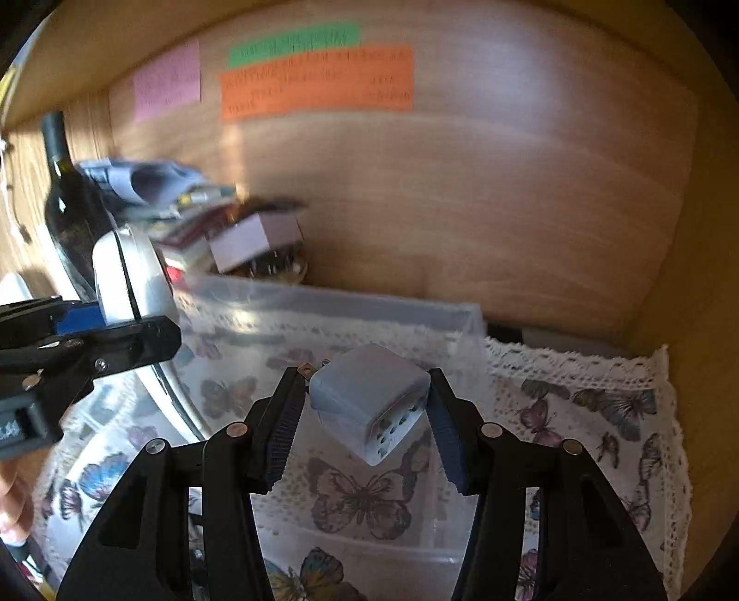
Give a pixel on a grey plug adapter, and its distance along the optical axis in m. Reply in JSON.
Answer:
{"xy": [369, 397], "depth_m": 0.089}

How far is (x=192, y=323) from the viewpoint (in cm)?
25.7

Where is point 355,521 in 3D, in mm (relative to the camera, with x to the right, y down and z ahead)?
(-5, 135, 143)

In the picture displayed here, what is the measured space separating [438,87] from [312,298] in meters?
0.205

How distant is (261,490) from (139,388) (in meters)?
0.239

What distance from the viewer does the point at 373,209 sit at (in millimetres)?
269

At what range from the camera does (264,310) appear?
0.825 ft

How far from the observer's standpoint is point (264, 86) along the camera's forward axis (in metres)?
0.206

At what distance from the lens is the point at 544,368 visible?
0.227 m

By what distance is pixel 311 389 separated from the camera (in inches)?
4.00

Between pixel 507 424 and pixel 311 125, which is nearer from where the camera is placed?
pixel 507 424

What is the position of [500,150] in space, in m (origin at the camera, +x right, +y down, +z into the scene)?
(0.118, -0.134, 0.198)

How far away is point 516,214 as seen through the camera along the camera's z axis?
22.9 cm

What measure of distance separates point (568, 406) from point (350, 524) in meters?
0.205

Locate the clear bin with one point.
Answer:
[360,304]

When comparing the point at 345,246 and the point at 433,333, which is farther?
the point at 345,246

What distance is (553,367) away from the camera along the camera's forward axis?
0.739ft

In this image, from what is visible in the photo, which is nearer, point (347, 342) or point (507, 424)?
point (507, 424)

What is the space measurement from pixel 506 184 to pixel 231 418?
30.6 centimetres
